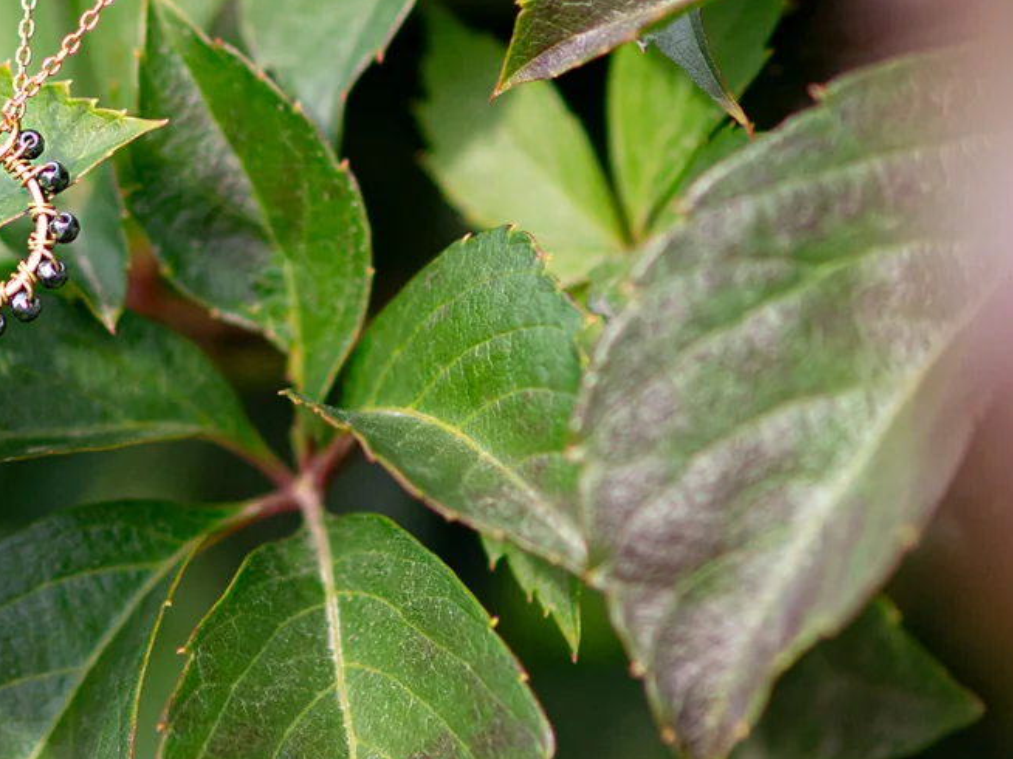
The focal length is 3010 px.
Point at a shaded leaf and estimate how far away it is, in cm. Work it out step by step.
Location: (782, 398)
Opposite edges: (666, 733), (905, 58)
Size in the image = √((905 − 666)² + (733 − 58)²) = 716 px
True size ≈ 5.6 cm
Depth = focal length × true size / size in the image = 3010 × 5.6 / 716 = 23.5 cm
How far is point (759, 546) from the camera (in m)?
0.231
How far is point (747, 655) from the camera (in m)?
0.229
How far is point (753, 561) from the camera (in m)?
0.231
